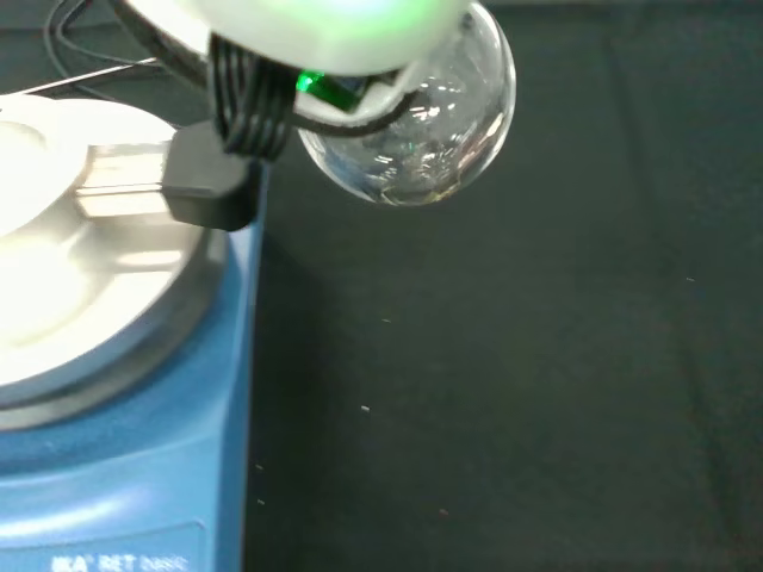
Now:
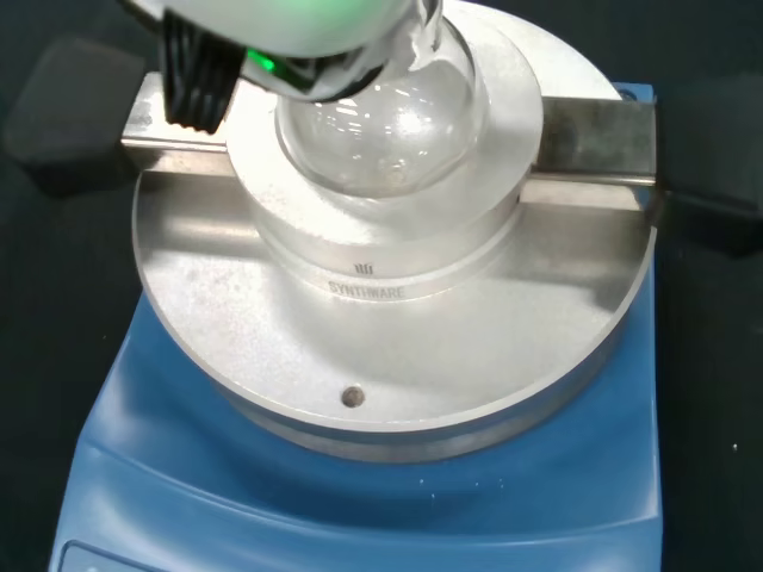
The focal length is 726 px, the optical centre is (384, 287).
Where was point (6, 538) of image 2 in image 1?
out of view
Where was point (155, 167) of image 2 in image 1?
out of view
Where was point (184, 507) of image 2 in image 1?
out of view
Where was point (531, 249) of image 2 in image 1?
[108, 252]
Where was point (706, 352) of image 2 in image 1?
[336, 337]
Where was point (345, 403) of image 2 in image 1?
out of view
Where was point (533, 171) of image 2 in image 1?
[82, 191]
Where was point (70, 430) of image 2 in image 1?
out of view
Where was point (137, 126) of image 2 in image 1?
out of view
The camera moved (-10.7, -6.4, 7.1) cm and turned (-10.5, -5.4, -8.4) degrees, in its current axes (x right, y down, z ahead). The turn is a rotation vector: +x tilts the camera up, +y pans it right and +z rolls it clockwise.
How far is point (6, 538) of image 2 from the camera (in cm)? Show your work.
Same point in image 1: out of view, so can't triangulate
Depth by eye ≈ 24.9 cm
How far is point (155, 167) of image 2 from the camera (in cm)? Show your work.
Same point in image 1: out of view, so can't triangulate
Depth by eye ≈ 20.5 cm
